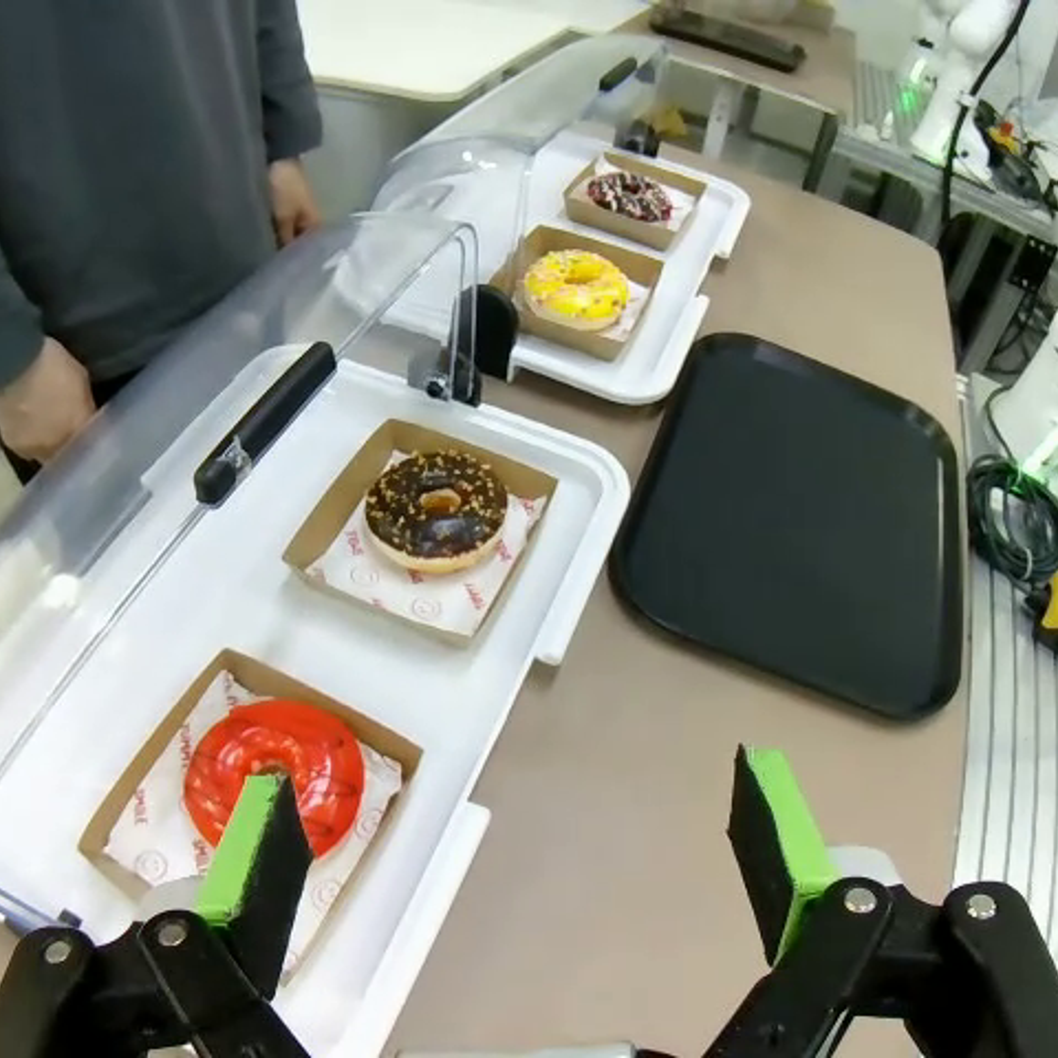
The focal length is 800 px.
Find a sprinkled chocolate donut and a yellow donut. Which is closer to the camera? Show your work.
Sprinkled chocolate donut: pixel (435, 508), depth ≈ 51.8 cm
Yellow donut: pixel (576, 287), depth ≈ 68.3 cm
Depths: 51.8 < 68.3
Closer: sprinkled chocolate donut
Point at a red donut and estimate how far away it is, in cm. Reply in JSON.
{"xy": [283, 737], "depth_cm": 40.0}
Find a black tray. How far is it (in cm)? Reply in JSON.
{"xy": [787, 541], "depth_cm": 56.0}
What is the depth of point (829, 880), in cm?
9.6
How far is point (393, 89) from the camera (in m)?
1.090
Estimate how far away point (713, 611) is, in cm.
51.8
